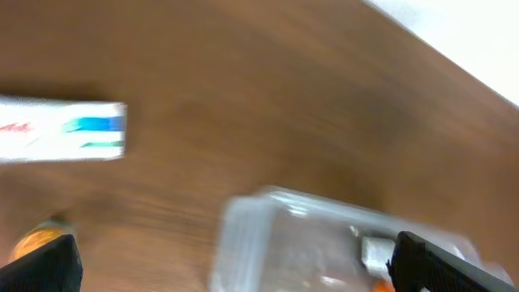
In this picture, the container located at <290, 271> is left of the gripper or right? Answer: right
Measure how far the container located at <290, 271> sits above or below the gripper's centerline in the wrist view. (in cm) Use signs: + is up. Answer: -24.7
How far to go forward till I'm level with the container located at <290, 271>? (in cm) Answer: 21.0
